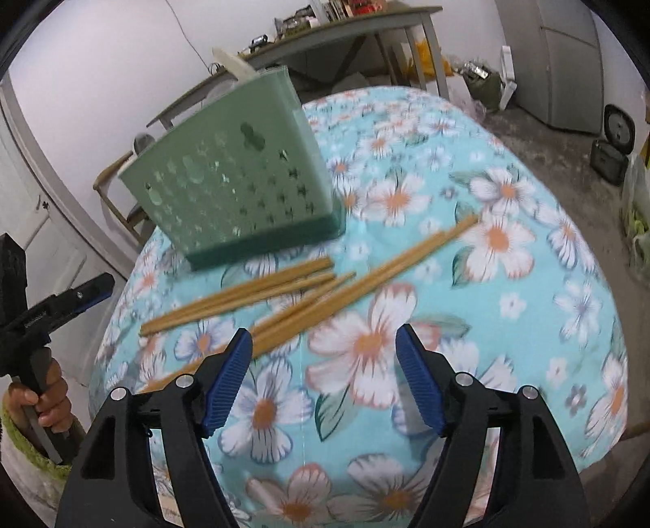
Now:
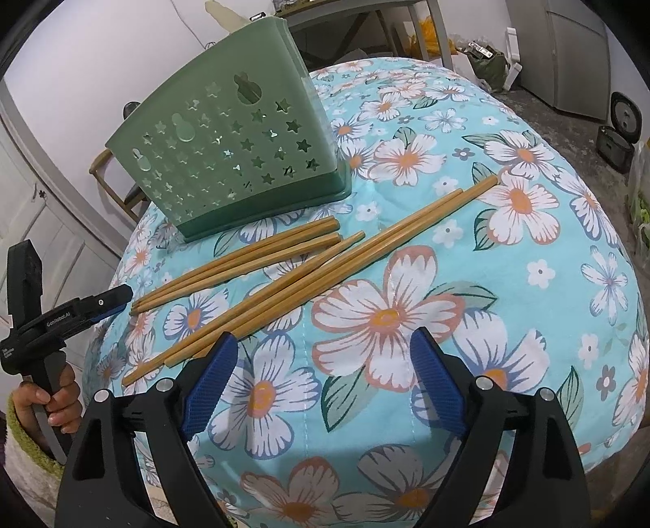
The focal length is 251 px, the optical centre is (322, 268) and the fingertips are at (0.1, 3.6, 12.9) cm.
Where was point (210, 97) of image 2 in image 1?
[218, 144]
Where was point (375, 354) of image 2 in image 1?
[359, 374]
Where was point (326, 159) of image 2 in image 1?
[323, 203]
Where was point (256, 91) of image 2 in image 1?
[261, 141]
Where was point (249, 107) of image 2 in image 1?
[254, 155]
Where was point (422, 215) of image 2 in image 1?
[407, 256]
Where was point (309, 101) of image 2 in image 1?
[308, 152]
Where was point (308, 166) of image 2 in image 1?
[306, 209]
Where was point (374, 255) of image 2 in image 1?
[363, 290]
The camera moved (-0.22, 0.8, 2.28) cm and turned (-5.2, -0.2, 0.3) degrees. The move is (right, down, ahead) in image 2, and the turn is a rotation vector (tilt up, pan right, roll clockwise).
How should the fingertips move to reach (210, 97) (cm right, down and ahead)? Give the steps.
Same point in image 1: (218, 144)
Lens distortion: too large to triangulate
Depth by eye ≈ 12.3 cm
Right of the camera ≈ -7.3 cm
Down from the camera ≈ -11.1 cm
Offset = (right, down, depth) - fingertips = (-7.3, -11.1, 12.3) - (0.1, 3.6, 12.9) = (-7.4, -14.7, -0.6) cm
Would closing now pinch that exact spot? no
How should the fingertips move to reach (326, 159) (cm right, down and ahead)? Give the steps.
Same point in image 1: (323, 203)
Lens distortion: too large to triangulate
Depth by eye ≈ 16.4 cm
Right of the camera ≈ 0.3 cm
Down from the camera ≈ -7.6 cm
Offset = (right, down, depth) - fingertips = (0.3, -7.6, 16.4) - (0.1, 3.6, 12.9) = (0.2, -11.2, 3.5) cm
Would closing now pinch that exact spot? no
